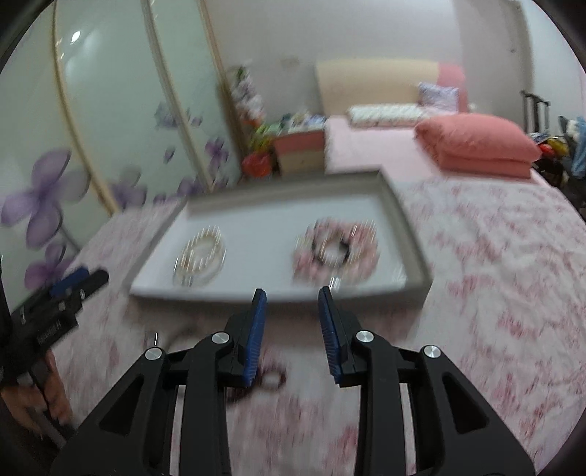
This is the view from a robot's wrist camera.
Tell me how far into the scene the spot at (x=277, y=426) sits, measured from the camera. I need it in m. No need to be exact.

Estimated at 0.12 meters.

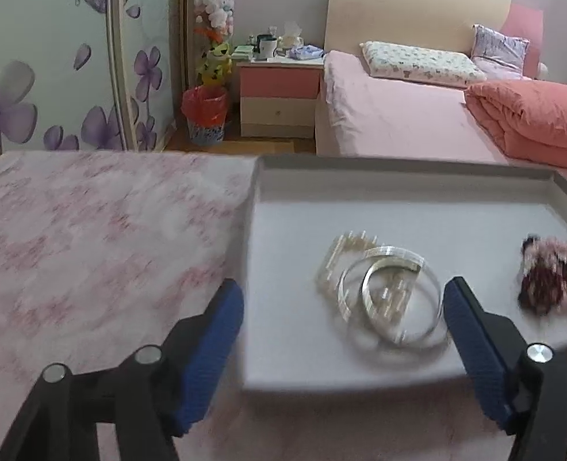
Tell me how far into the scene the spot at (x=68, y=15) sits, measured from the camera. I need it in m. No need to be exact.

Estimated at 0.85 meters.

